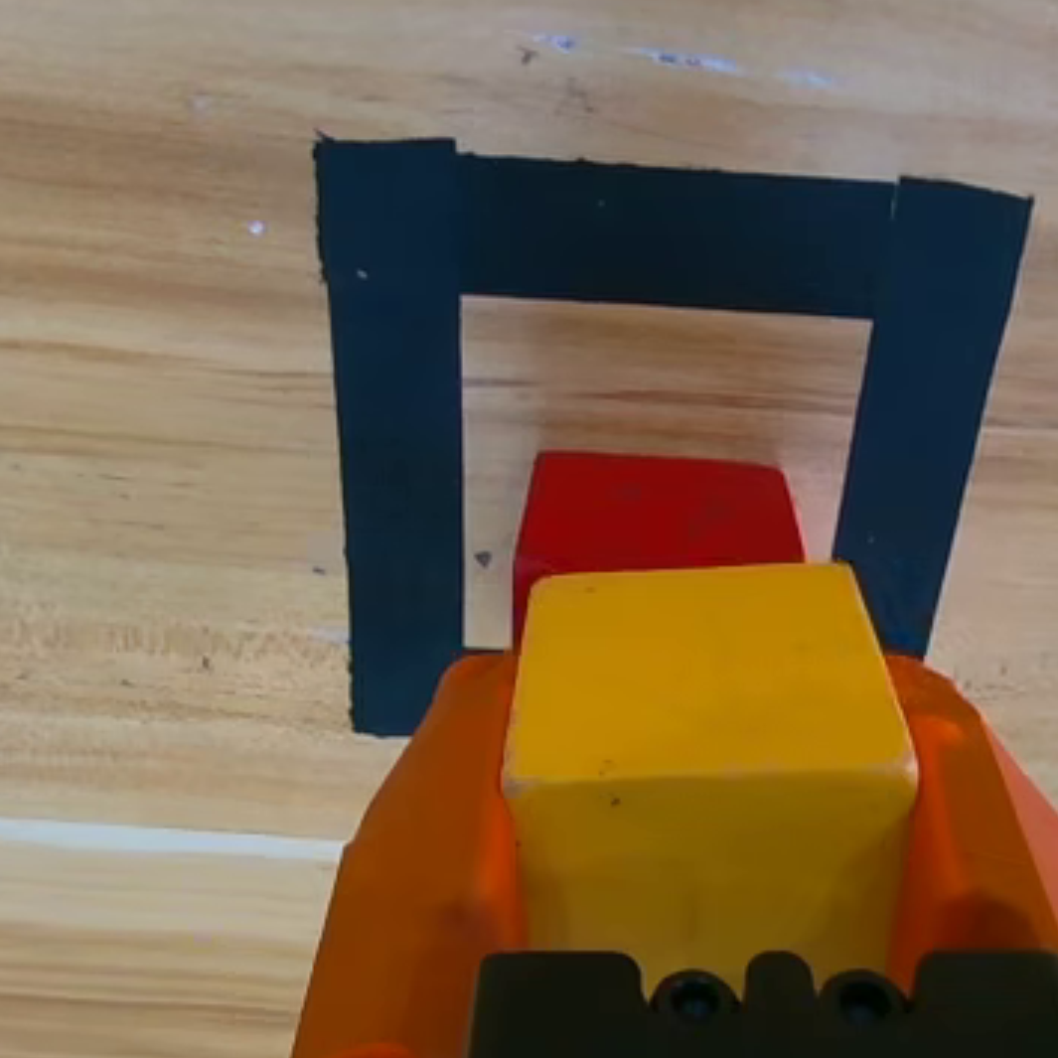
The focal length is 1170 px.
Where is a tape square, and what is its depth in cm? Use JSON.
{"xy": [394, 427], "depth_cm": 18.5}
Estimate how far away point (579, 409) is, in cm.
18.4
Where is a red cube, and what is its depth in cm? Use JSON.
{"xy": [657, 514], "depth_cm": 17.6}
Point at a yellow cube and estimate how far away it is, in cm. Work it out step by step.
Pixel: (704, 755)
Edge pixels: (502, 776), (916, 776)
Apparent span = 916 - 502 = 414 px
Real span ≈ 4.0 cm
Distance = focal length * real span / apparent span = 1170 * 4.0 / 414 = 11.3 cm
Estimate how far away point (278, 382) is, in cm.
18.2
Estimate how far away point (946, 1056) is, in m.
0.075
